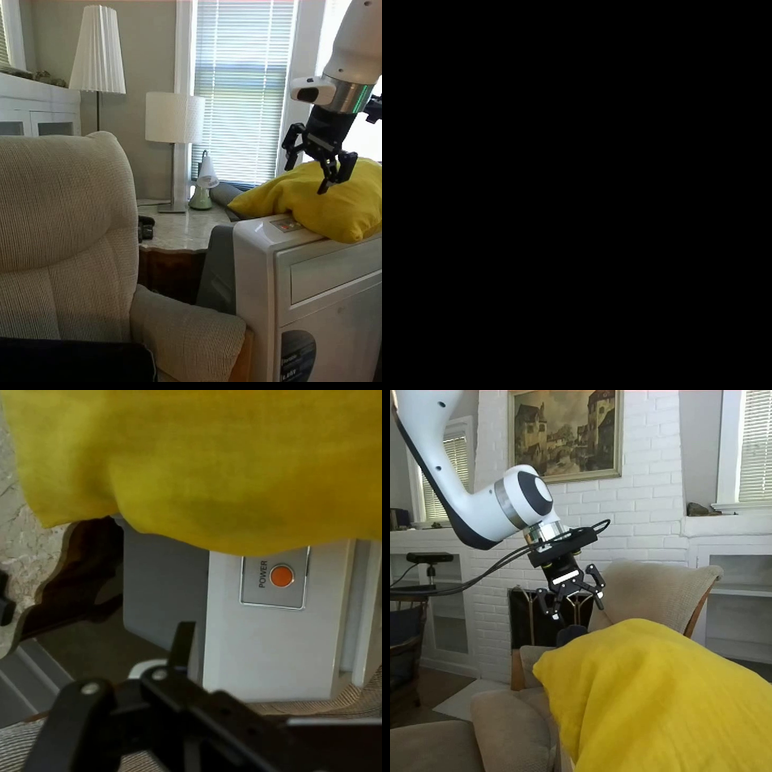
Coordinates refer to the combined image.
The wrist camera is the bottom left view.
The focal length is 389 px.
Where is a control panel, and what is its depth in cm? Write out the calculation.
Pixel: (268, 597)
Opposite edges: (241, 572), (306, 579)
Size in pixels = √((306 − 241)² + (579 − 572)²) = 65 px
Physical size ≈ 4.8 cm
Depth = focal length × physical size / size in pixels = 389 × 4.8 / 65 = 28.7 cm
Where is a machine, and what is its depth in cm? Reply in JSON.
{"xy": [268, 650], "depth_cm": 30.1}
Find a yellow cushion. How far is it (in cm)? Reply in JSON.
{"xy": [286, 469], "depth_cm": 15.8}
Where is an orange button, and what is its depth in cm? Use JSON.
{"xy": [281, 576], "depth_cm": 28.3}
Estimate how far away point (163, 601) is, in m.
0.364
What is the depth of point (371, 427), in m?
0.148
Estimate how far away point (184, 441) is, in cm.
17.3
